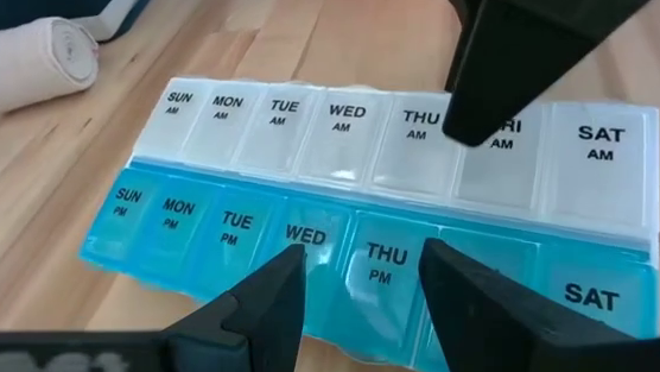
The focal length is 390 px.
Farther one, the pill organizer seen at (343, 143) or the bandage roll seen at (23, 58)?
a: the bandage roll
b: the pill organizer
a

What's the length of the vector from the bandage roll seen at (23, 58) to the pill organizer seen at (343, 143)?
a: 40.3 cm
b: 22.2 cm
b

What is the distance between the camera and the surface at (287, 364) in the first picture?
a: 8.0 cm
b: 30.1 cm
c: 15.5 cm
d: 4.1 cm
a

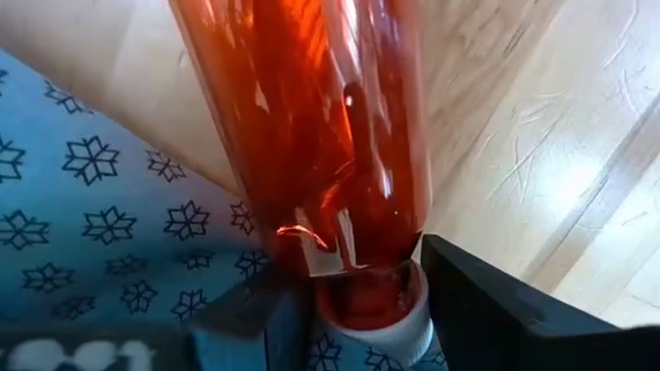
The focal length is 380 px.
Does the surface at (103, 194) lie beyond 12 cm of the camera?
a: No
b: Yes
a

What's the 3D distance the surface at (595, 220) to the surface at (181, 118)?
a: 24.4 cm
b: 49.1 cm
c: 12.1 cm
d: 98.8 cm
c

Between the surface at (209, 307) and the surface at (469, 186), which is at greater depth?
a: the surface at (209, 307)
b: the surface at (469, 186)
b

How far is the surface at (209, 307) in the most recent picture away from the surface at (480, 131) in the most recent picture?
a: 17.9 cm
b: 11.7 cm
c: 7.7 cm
c

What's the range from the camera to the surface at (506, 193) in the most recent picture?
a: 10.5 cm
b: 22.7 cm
a

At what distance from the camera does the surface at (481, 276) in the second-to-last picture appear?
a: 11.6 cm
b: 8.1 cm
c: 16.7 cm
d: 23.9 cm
b

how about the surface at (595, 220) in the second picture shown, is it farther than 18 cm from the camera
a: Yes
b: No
b

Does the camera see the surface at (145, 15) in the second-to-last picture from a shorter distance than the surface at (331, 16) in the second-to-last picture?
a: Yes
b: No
b

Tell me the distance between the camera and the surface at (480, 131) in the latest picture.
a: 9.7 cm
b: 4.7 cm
a

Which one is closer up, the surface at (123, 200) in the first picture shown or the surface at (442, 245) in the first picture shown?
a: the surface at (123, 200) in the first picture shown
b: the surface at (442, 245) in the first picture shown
b

